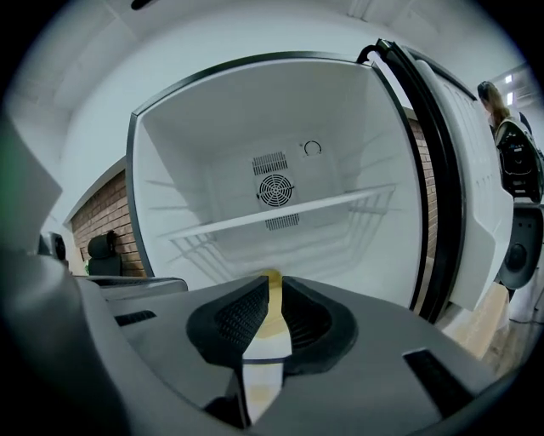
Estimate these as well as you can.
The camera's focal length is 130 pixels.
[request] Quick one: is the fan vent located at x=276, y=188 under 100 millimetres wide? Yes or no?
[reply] yes
